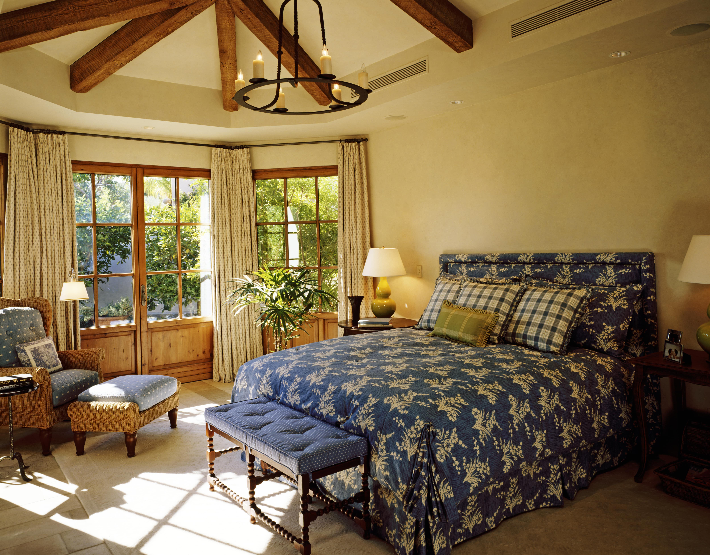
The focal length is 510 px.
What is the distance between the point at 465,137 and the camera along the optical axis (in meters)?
4.61

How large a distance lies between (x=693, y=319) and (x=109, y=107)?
4.87 metres

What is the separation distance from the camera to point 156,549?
2.46 meters

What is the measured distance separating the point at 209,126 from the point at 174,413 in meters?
2.77

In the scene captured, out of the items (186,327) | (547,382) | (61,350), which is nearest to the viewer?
(547,382)

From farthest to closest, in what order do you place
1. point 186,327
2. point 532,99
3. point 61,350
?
point 186,327 → point 61,350 → point 532,99

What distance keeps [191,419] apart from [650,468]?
11.3 feet

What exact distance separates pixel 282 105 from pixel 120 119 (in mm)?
2312

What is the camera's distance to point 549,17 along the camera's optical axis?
3201mm

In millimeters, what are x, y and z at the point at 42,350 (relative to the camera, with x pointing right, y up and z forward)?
(-2457, -577, 4027)

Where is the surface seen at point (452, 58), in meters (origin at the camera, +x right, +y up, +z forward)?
(0.72, 1.62, 3.79)

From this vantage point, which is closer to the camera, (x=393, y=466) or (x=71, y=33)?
(x=393, y=466)

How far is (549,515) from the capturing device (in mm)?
2664

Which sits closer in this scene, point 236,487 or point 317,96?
point 236,487

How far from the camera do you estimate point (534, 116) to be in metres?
4.04

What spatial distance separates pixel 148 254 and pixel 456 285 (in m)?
3.33

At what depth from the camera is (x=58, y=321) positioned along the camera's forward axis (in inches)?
188

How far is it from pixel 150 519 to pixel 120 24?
359 centimetres

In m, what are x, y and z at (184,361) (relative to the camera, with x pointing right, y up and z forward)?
(-1.89, -0.94, 5.68)

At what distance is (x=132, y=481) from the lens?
320cm

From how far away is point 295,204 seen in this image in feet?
19.2

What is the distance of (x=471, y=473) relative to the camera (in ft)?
7.39
